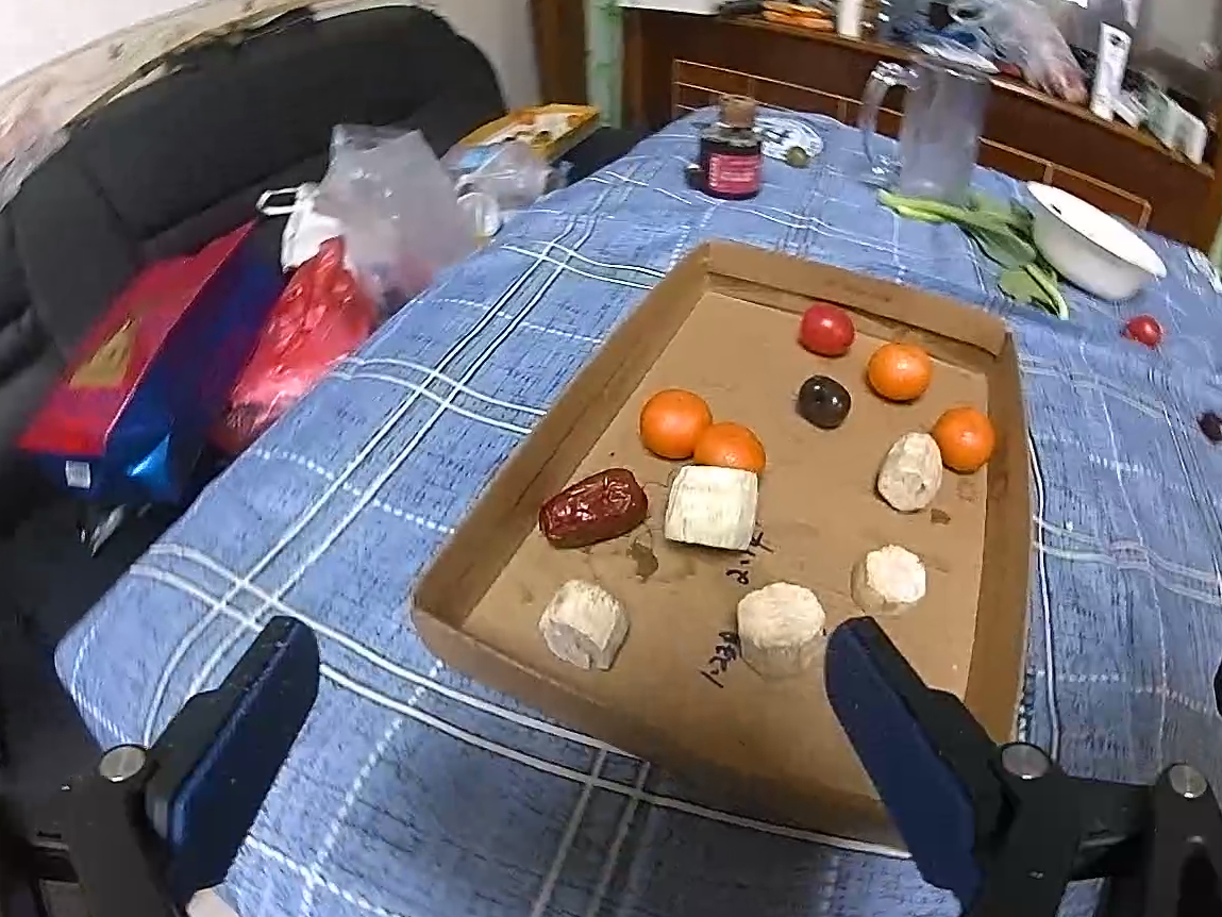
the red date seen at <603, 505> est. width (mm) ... 26
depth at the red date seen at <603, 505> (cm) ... 25.8
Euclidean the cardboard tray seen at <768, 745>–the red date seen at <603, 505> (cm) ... 11.2
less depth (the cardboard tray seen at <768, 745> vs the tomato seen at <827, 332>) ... cardboard tray
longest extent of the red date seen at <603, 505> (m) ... 0.044
